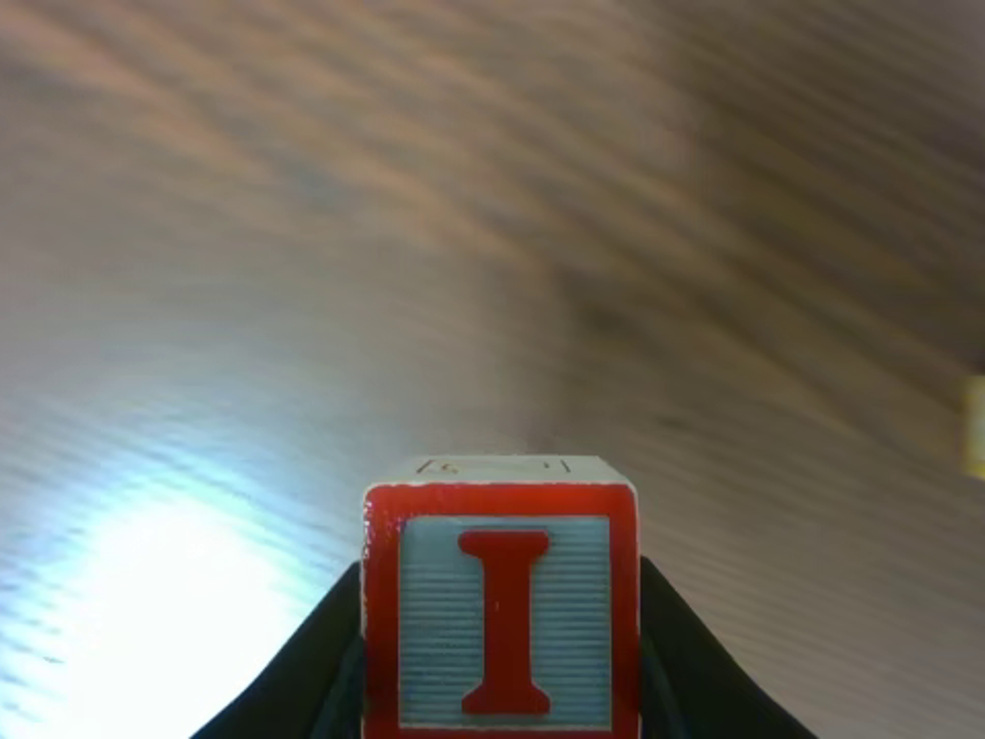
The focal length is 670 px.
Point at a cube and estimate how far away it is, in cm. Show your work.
Pixel: (501, 551)
Opposite edges: (362, 597), (637, 597)
Size in the image = 637 - 362 = 275 px
True size ~ 2.9 cm
Distance = focal length * true size / size in the image = 670 * 2.9 / 275 = 7.1 cm
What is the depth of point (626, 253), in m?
0.19
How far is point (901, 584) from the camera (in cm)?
19.8
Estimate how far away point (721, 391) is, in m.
0.19
